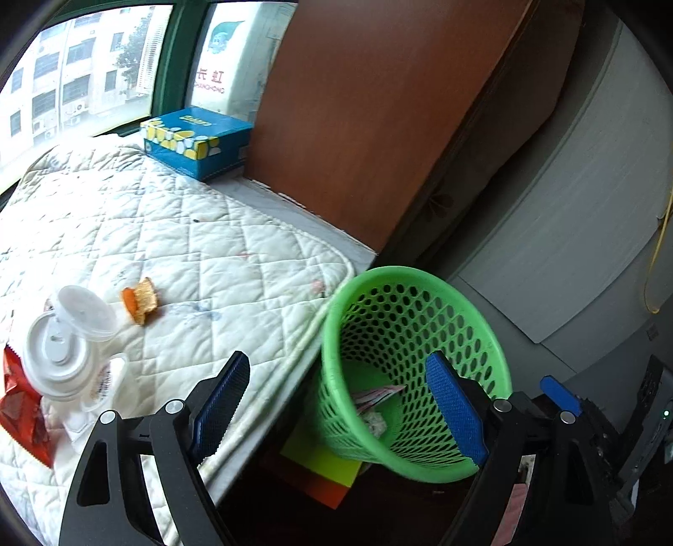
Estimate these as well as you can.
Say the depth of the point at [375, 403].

0.401 m

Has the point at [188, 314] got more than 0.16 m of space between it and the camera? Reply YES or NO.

YES

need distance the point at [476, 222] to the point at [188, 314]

0.668 m

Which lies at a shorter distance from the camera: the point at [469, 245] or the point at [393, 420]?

the point at [393, 420]

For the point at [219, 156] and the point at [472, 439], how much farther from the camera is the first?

0.329 m

